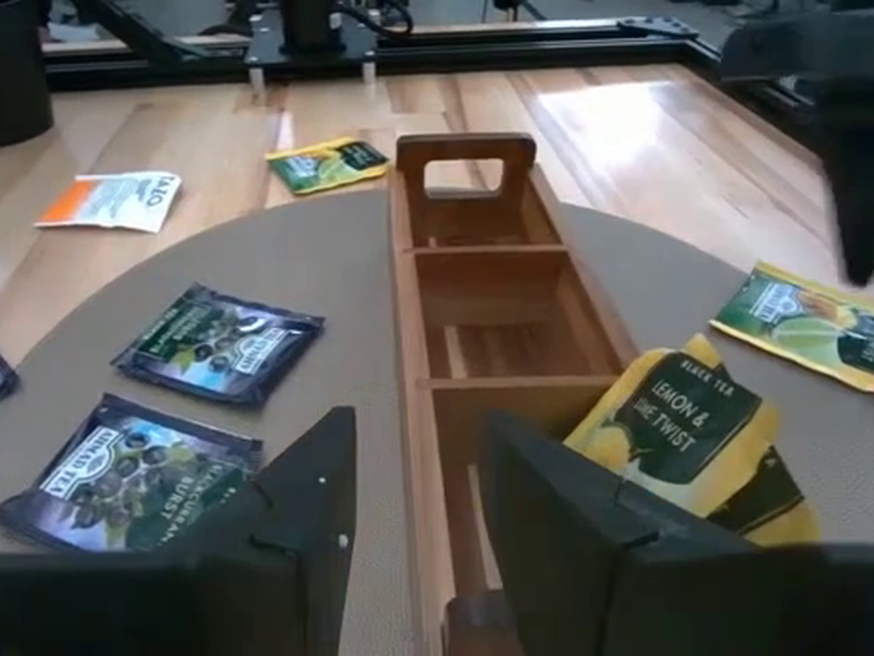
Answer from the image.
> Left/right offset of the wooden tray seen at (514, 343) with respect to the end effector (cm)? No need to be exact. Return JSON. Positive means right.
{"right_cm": 5}
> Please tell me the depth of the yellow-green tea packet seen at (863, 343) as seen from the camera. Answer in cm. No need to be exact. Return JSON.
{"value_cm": 26}
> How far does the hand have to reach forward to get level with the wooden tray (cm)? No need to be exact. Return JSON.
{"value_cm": 15}
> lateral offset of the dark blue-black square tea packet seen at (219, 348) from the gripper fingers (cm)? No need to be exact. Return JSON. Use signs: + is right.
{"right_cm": -8}
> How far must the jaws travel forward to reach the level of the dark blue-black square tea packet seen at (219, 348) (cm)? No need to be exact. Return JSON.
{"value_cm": 15}
